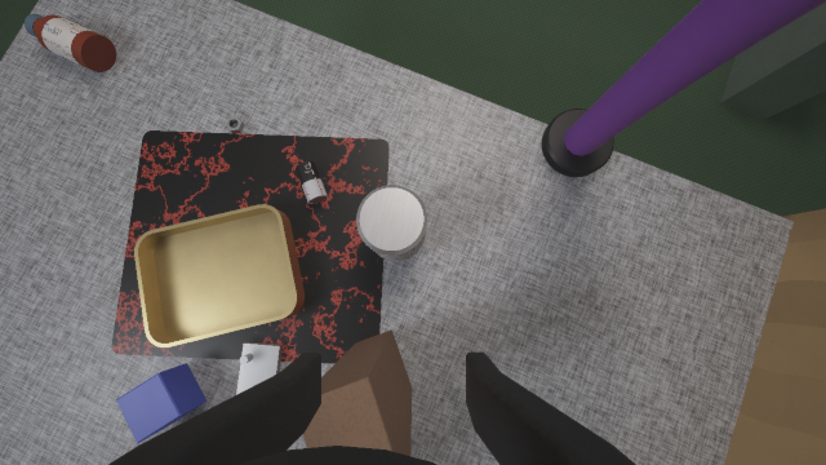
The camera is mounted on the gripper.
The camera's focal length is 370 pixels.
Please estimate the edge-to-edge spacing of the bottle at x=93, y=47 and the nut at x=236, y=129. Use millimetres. 193
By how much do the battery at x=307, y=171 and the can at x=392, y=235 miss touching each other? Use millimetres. 65
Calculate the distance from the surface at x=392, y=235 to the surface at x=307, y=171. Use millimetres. 171
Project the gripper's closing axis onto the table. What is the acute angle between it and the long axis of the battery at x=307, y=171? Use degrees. 68
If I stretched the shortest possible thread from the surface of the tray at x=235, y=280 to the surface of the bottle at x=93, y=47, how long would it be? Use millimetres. 246
